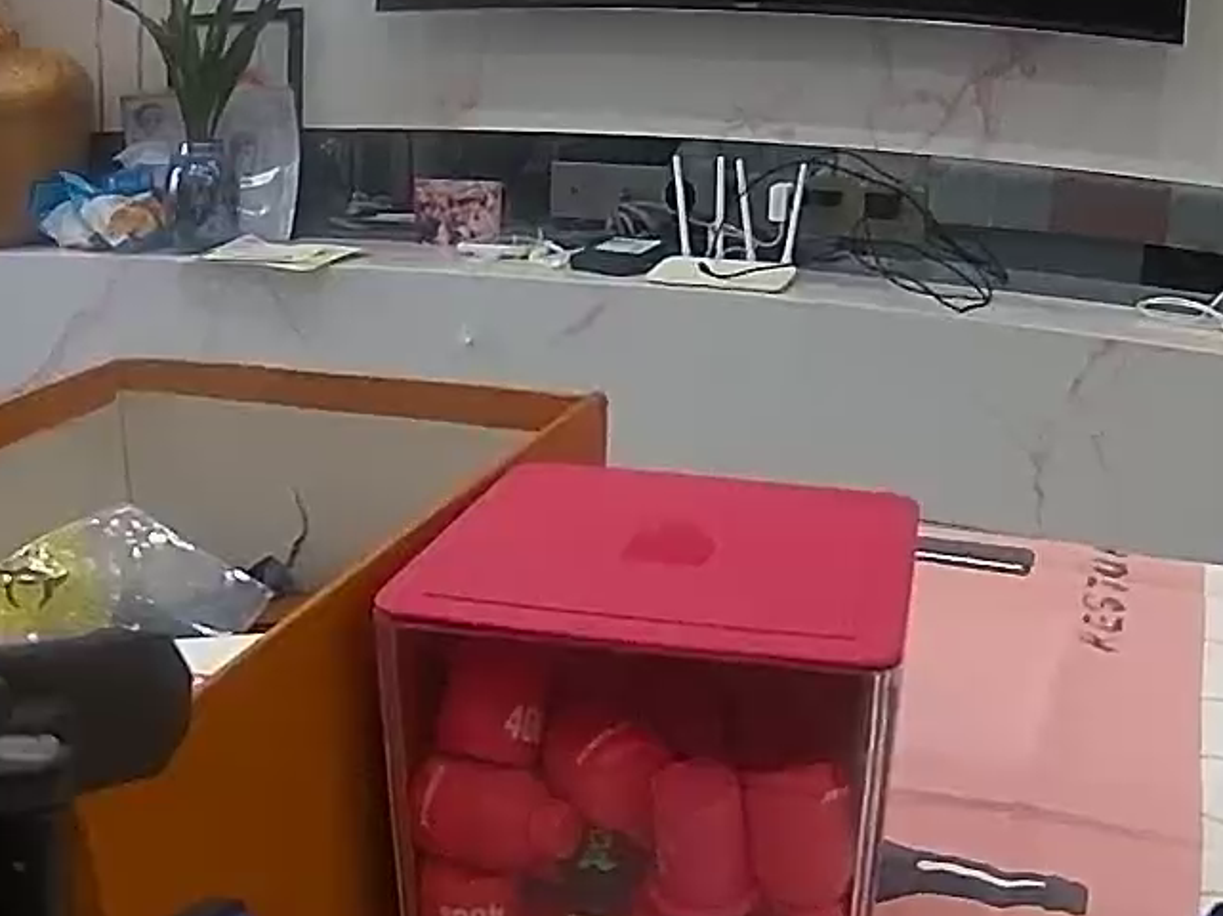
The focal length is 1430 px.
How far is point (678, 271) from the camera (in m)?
1.930
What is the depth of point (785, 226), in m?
1.961
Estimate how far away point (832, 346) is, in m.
1.809
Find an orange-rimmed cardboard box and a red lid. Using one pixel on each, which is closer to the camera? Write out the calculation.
Orange-rimmed cardboard box: at (260, 813), depth ~ 28.1 cm
Red lid: at (600, 554), depth ~ 32.5 cm
Depths: 28.1 < 32.5
Closer to the camera: orange-rimmed cardboard box
